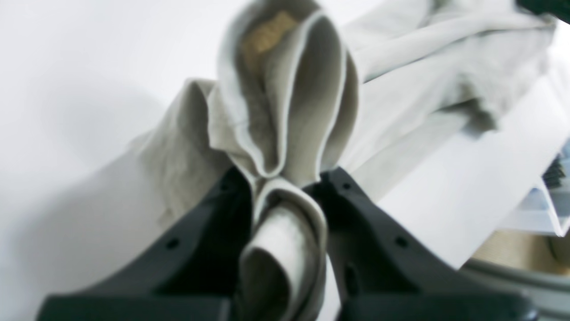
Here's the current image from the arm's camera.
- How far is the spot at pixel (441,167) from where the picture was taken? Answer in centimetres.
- Roughly 23.9 centimetres.
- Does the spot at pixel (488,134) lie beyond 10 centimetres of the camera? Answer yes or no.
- Yes
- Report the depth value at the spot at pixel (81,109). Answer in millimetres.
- Approximately 176 millimetres.
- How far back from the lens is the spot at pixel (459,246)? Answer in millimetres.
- Approximately 234 millimetres.
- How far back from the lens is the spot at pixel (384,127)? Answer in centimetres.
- I'd say 21.5 centimetres.
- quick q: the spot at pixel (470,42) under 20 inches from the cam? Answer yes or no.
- Yes
